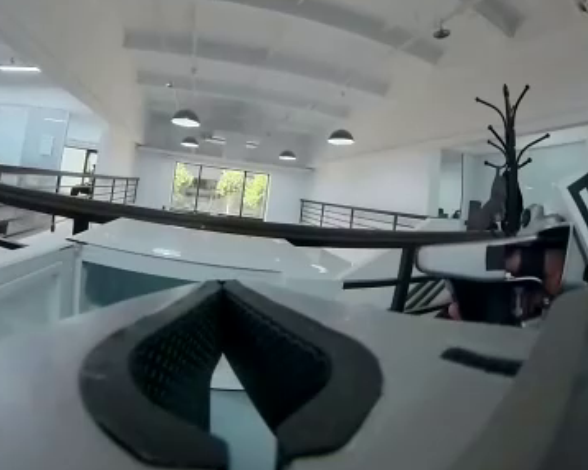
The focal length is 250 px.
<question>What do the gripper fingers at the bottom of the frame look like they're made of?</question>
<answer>They look like black rubber or soft plastic with a textured inner surface.</answer>
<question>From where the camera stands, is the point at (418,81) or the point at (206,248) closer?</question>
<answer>the point at (206,248)</answer>
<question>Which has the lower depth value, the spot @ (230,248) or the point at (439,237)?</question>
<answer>the spot @ (230,248)</answer>
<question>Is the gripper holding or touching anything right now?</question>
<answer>No, there's nothing visible between the fingers.</answer>
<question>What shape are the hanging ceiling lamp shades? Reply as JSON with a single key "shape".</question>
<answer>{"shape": "dome"}</answer>
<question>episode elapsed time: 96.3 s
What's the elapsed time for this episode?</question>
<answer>The elapsed time is 96.3 s.</answer>
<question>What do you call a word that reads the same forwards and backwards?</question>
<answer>It's called a palindrome.</answer>
